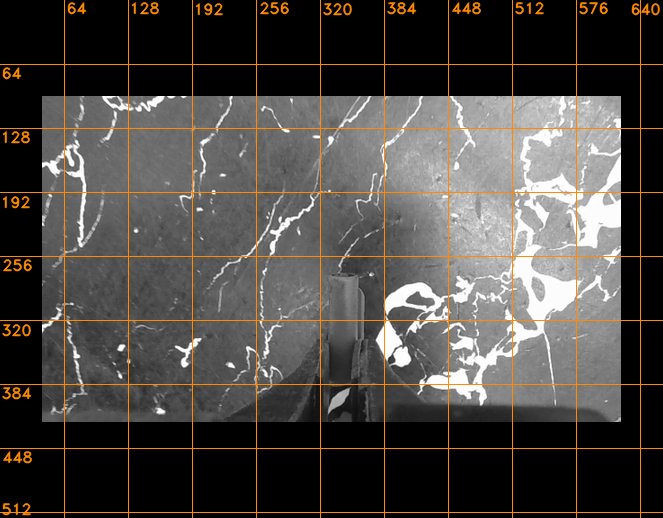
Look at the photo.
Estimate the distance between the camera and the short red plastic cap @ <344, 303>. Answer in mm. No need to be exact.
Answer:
The camera's distance to the short red plastic cap @ <344, 303> comes out to 138 mm.
